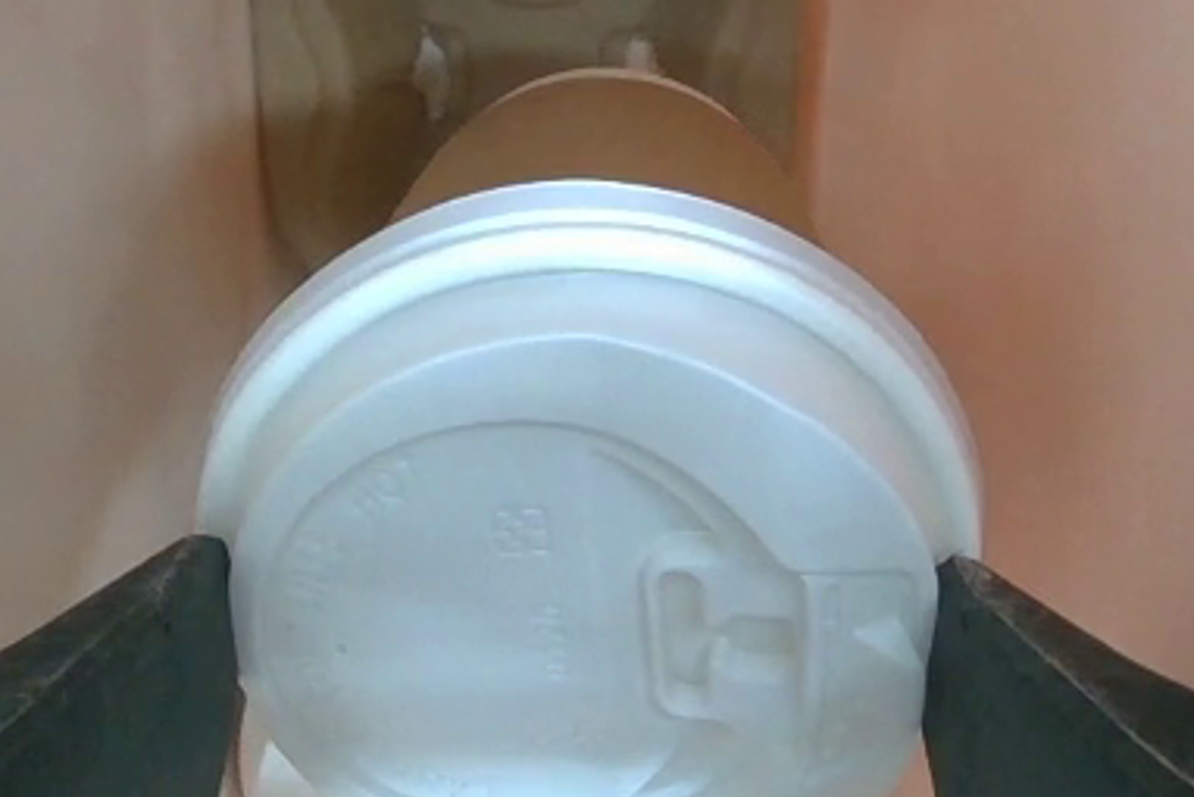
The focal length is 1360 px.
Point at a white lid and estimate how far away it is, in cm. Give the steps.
Pixel: (589, 495)
Endpoints: (217, 419), (928, 641)
Span in the image = √((928 − 217)² + (641 − 419)²) = 745 px
Actual span ≈ 7.4 cm
Distance = focal length × actual span / span in the image = 1360 × 7.4 / 745 = 13.5 cm
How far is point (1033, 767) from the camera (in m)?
0.109
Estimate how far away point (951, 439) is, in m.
0.132
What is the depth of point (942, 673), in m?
0.136
